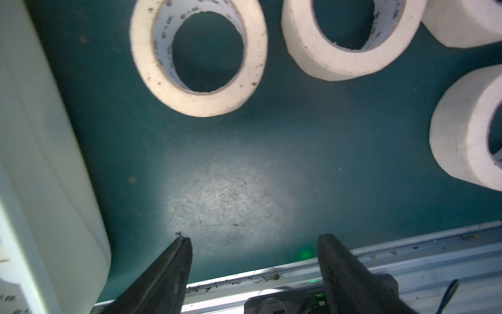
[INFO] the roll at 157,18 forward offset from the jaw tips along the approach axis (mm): 116
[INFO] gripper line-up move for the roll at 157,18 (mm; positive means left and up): [+79, +116]
